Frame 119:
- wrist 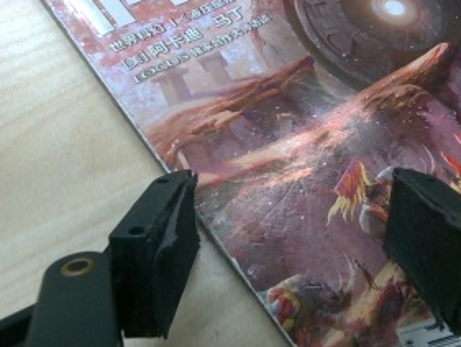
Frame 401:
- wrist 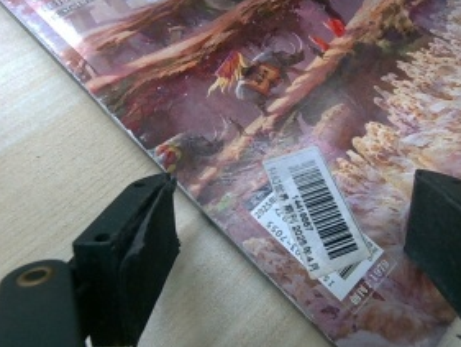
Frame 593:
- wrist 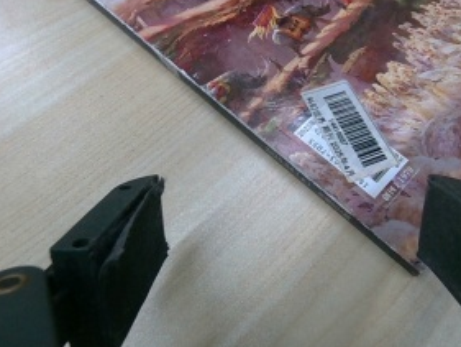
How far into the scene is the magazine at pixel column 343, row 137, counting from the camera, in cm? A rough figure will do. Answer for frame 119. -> Roughly 13 centimeters from the viewpoint.
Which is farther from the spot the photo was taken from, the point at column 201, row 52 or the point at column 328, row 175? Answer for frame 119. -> The point at column 201, row 52 lies farther out.
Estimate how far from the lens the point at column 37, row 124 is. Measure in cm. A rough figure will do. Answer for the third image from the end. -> It's roughly 13 centimeters from the lens.
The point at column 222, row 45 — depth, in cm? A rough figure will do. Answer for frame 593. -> It's about 15 centimeters away.
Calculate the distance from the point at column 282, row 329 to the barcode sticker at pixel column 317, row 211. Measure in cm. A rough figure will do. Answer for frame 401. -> Roughly 3 centimeters in a straight line.
